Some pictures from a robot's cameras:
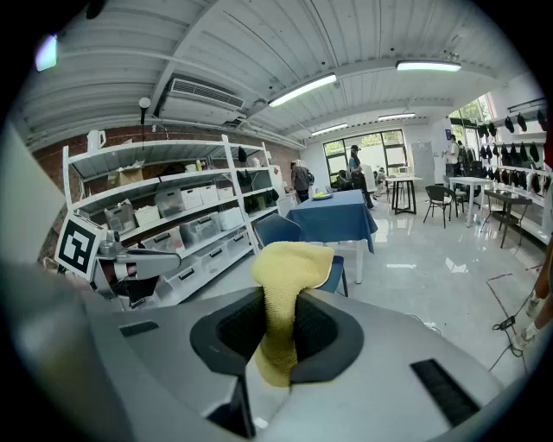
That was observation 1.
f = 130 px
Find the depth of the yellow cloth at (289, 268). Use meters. In camera coordinates, the yellow cloth at (289, 268) has a depth of 0.10 m.
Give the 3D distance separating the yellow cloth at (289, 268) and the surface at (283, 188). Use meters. Taking depth into account, the yellow cloth at (289, 268) and the surface at (283, 188) are 3.20 m apart.
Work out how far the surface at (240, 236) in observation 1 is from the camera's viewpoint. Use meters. The picture puts the surface at (240, 236) in observation 1 at a depth of 1.94 m.
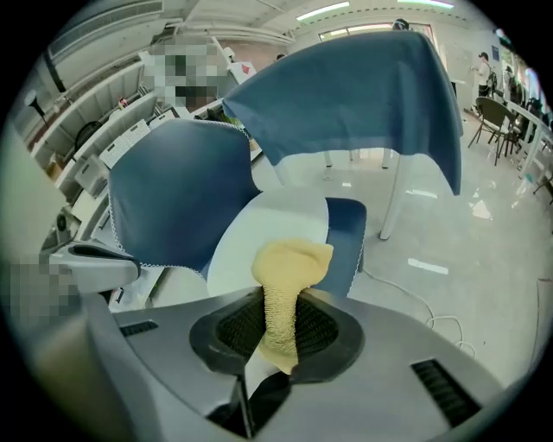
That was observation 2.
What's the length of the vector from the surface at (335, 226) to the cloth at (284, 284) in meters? distance from the surface at (335, 226) to the cloth at (284, 284) is roughly 0.23 m
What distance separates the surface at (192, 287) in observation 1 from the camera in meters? The surface at (192, 287) in observation 1 is at a depth of 1.22 m.
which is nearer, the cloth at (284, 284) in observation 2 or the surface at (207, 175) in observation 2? In the depth comparison of the cloth at (284, 284) in observation 2 and the surface at (207, 175) in observation 2, the closer one is the cloth at (284, 284) in observation 2.
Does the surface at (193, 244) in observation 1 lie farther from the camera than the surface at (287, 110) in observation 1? no
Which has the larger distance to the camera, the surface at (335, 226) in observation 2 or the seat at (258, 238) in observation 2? Between the surface at (335, 226) in observation 2 and the seat at (258, 238) in observation 2, the more distant from the lens is the seat at (258, 238) in observation 2.
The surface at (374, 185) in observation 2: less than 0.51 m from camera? no
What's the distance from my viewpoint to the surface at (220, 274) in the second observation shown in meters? The surface at (220, 274) in the second observation shown is at a depth of 0.31 m.
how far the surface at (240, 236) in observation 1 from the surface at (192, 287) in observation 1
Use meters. Taking depth into account, the surface at (240, 236) in observation 1 and the surface at (192, 287) in observation 1 are 0.98 m apart.
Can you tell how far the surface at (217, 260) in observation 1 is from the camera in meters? The z-distance from the camera to the surface at (217, 260) in observation 1 is 1.57 m.
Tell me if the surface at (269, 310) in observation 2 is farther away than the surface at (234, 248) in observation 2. no
